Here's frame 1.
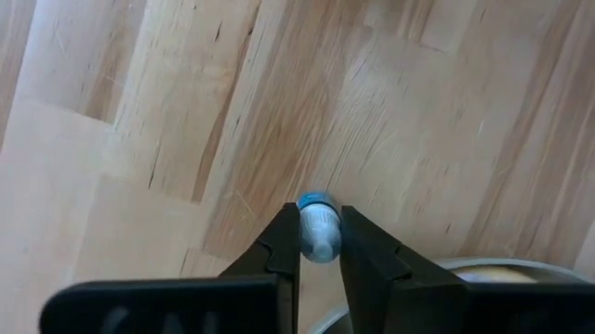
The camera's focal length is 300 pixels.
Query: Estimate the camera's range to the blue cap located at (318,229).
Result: 9.6 cm
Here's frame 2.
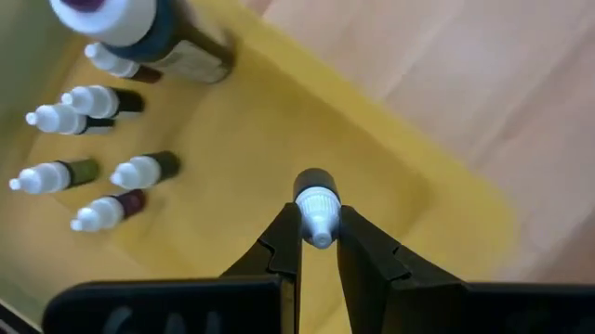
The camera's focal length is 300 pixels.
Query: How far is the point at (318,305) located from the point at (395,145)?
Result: 11.8 cm
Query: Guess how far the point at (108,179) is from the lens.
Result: 20.6 cm
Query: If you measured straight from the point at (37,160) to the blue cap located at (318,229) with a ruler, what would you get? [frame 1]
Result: 12.9 cm
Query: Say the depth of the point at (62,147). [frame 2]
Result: 20.7 cm
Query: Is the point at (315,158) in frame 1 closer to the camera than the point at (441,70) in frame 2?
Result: Yes
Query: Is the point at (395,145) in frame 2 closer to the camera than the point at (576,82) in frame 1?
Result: No
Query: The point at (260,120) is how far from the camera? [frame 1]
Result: 13.2 cm
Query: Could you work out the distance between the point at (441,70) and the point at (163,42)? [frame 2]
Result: 14.6 cm
